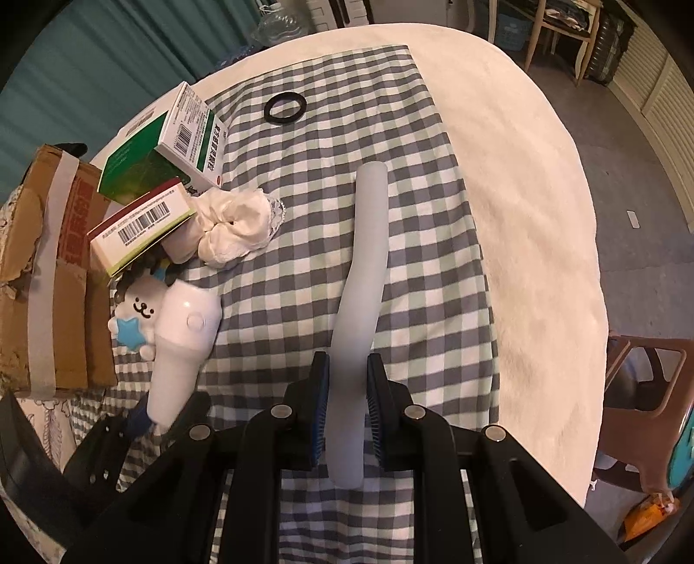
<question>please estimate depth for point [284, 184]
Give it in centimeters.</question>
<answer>About 17.3 centimeters from the camera.</answer>
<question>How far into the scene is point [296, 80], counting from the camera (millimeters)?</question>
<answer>Roughly 185 millimeters.</answer>
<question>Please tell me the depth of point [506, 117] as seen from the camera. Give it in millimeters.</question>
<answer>Roughly 146 millimeters.</answer>
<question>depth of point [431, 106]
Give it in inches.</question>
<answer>6.0 inches or so.</answer>
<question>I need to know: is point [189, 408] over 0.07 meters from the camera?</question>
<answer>Yes</answer>
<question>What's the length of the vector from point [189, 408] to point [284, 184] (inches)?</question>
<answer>Straight line: 6.5 inches.</answer>
